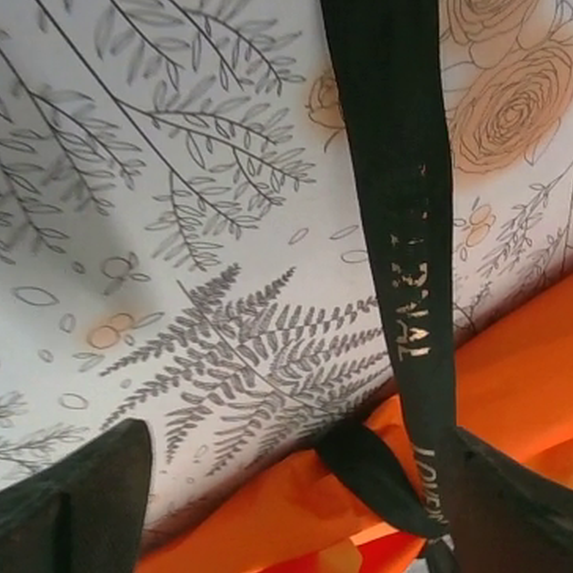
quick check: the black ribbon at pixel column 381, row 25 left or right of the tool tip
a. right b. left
a
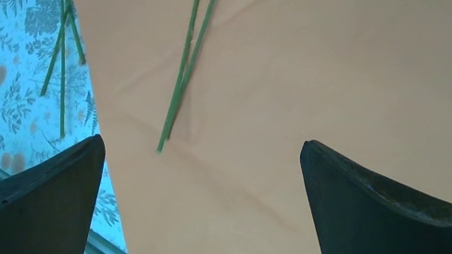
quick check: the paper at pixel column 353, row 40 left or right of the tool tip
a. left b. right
b
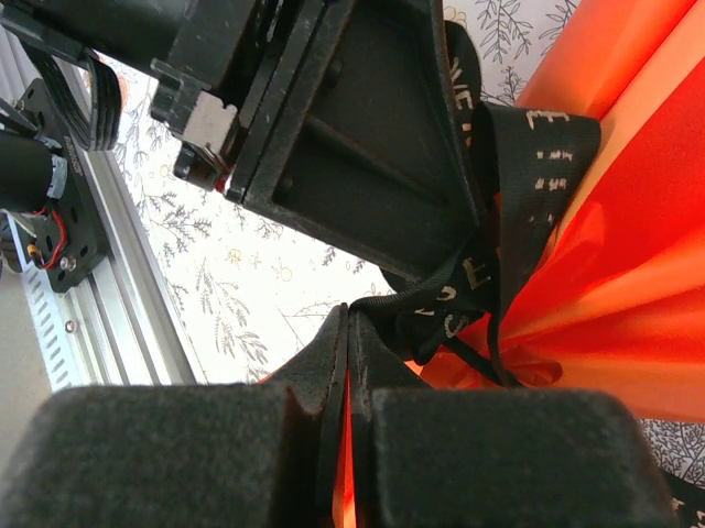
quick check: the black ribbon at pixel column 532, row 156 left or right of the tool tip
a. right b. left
a
